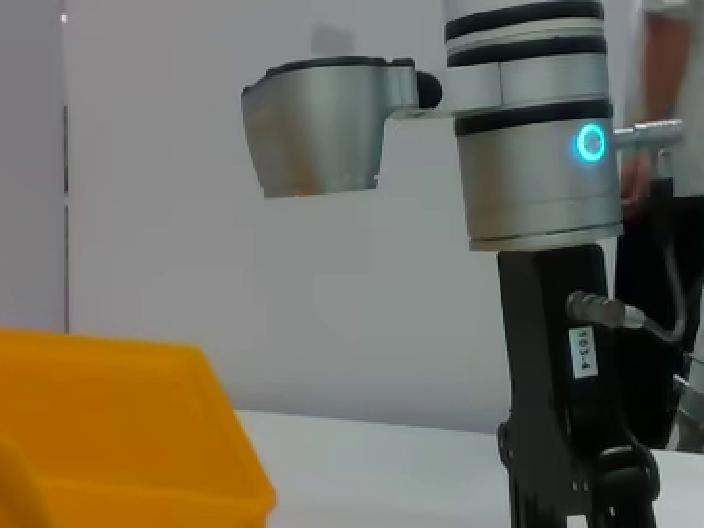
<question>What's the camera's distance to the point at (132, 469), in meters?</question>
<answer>0.491 m</answer>
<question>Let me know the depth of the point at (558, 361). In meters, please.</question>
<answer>0.409 m</answer>
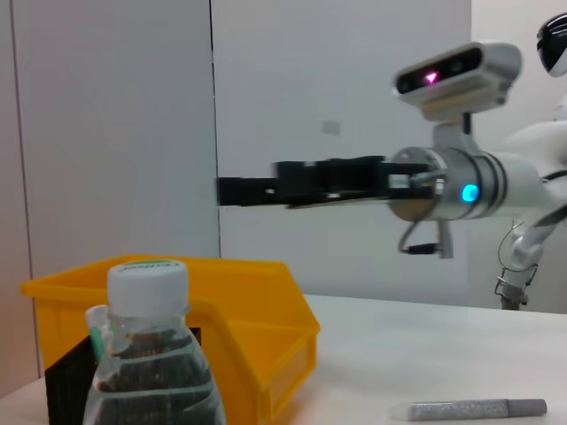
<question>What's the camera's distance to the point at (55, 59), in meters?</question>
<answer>0.577 m</answer>
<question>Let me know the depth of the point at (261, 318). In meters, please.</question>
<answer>0.519 m</answer>
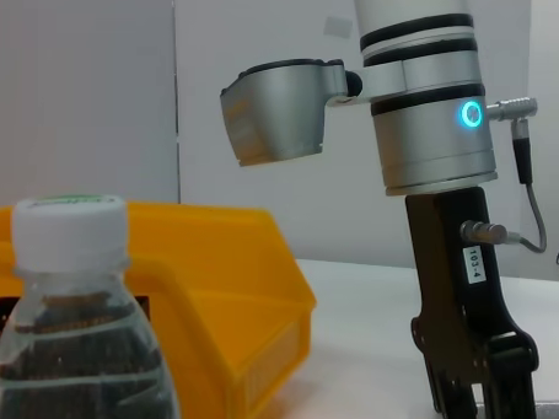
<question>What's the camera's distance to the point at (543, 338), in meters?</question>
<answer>0.603 m</answer>
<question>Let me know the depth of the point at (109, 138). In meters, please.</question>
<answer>0.779 m</answer>
